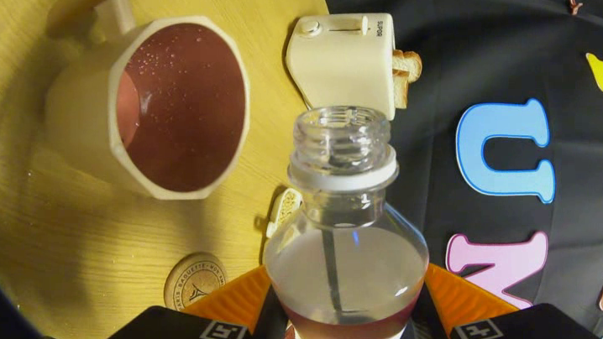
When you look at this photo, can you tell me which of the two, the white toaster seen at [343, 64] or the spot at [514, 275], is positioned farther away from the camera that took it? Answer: the spot at [514, 275]
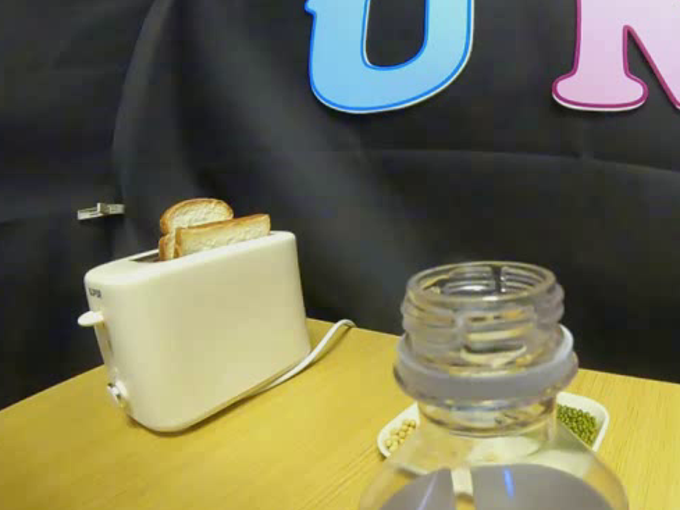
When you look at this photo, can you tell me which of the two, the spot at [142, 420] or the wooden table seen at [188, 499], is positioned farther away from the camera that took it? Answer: the spot at [142, 420]
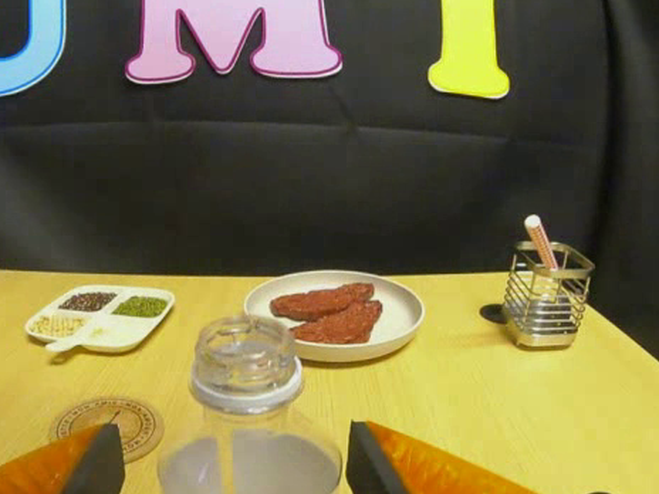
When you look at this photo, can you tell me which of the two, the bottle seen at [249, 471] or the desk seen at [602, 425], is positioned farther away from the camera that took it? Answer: the desk
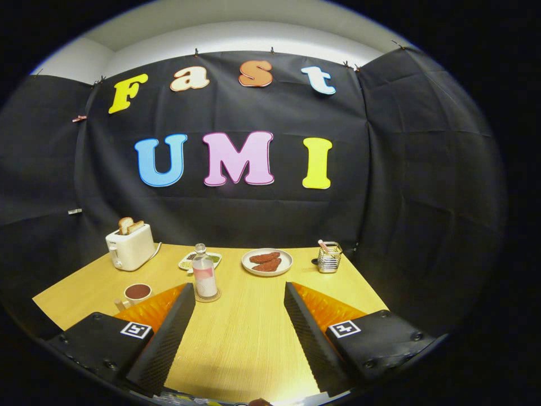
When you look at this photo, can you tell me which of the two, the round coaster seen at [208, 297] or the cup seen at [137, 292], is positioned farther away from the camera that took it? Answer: the round coaster
